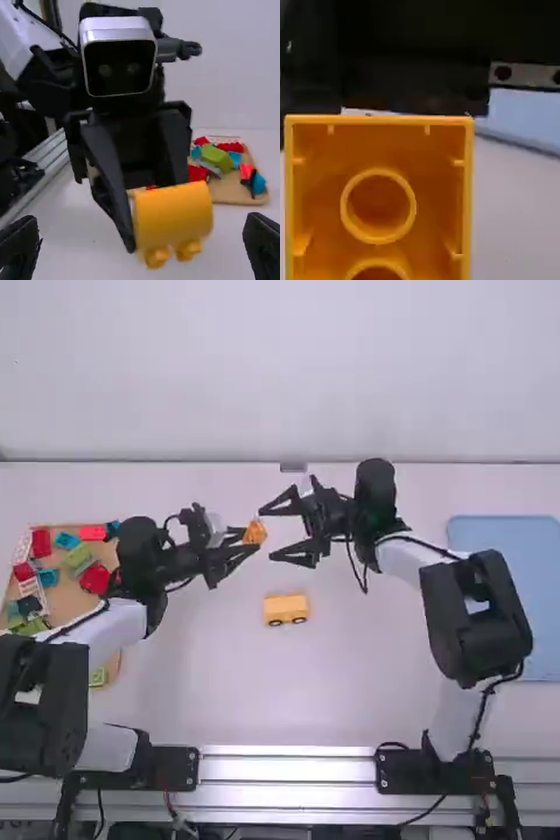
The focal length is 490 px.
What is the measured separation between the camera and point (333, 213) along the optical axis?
0.289 feet

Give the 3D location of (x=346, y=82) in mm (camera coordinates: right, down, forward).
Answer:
(-26, -20, 168)

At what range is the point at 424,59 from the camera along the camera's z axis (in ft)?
0.534

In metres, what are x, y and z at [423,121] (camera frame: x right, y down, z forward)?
(0.000, -0.003, 0.085)

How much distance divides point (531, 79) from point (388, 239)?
0.322 ft

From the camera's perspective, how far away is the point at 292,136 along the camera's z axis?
0.265 ft

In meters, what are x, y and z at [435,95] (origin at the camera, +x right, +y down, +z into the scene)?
(0.005, -0.015, 0.167)

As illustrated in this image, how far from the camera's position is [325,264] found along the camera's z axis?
88 millimetres

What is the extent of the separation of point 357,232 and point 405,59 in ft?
0.298

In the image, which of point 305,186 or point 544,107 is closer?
point 305,186

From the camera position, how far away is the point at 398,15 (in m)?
0.158

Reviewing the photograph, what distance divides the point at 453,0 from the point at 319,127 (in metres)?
0.086

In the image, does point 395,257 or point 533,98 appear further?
point 533,98

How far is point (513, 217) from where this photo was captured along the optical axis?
46.0 centimetres

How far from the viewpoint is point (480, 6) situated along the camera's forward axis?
0.505 feet

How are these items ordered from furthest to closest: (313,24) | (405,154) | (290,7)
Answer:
(313,24)
(290,7)
(405,154)

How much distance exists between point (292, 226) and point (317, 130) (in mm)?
17

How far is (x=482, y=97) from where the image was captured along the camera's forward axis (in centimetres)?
16.5

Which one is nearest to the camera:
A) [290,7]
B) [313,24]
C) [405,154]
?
[405,154]

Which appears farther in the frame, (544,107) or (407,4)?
(544,107)

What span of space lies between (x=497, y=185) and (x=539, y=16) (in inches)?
14.07

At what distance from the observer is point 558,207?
1.563ft

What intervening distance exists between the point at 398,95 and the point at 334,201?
0.085m
